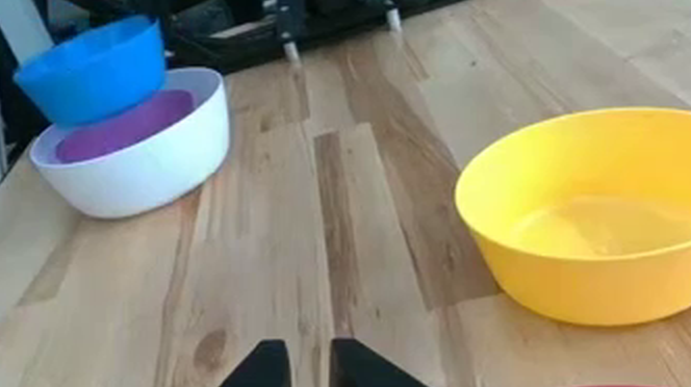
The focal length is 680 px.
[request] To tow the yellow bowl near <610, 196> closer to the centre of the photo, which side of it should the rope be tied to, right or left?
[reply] left
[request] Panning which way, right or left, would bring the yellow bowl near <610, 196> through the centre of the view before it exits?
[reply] right
